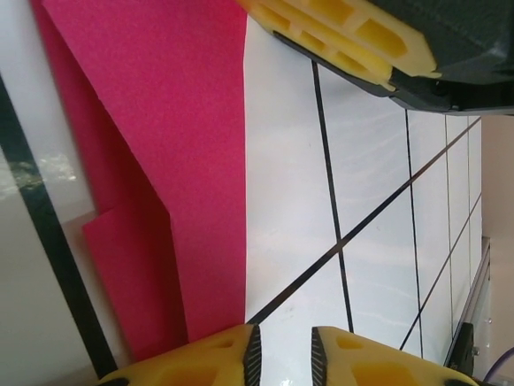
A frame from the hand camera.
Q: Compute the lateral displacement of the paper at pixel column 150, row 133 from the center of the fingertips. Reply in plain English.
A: The arm's lateral step to align the jaws with the paper at pixel column 150, row 133 is 2.9 centimeters left.
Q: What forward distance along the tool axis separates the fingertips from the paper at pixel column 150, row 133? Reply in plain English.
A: Looking down the gripper's axis, the fingertips are behind the paper at pixel column 150, row 133 by 0.5 centimeters.
